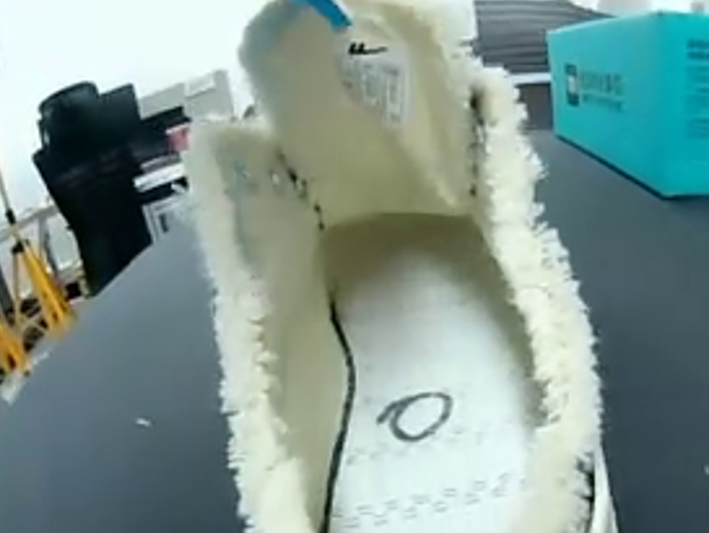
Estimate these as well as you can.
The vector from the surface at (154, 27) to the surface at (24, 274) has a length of 1.640 m.
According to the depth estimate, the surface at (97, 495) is 0.176 m from the camera.
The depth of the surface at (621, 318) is 0.211 m.
